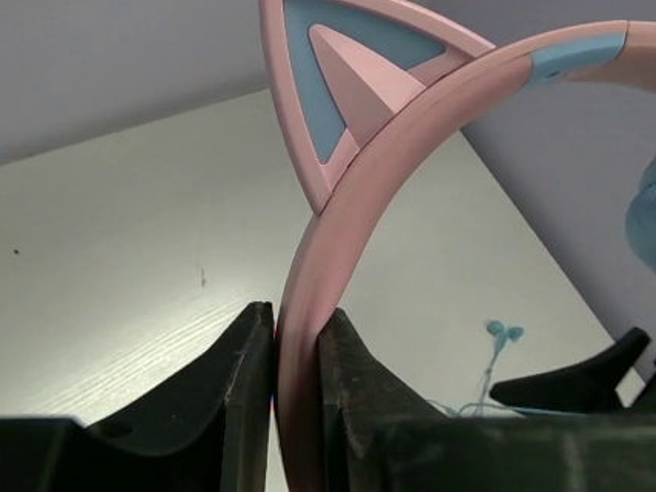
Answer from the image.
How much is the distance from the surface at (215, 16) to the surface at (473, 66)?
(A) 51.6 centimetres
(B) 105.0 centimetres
(A)
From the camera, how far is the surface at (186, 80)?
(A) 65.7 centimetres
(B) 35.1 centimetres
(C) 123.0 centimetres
(A)
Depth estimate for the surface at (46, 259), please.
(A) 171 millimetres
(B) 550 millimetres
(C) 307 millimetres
(B)
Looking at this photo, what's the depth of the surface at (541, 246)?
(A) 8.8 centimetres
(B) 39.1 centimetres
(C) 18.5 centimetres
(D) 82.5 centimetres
(D)
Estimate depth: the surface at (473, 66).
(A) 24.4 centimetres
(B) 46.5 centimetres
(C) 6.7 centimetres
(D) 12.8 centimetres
(D)
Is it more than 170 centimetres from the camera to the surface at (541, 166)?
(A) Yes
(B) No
(B)
